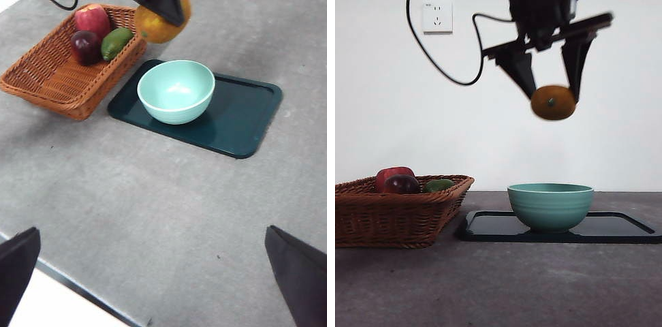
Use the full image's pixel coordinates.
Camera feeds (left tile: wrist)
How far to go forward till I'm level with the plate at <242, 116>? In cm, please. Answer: About 37.9 cm
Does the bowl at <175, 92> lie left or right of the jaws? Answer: Right
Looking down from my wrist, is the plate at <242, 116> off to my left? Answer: No
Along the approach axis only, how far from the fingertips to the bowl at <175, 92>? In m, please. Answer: About 0.429 m
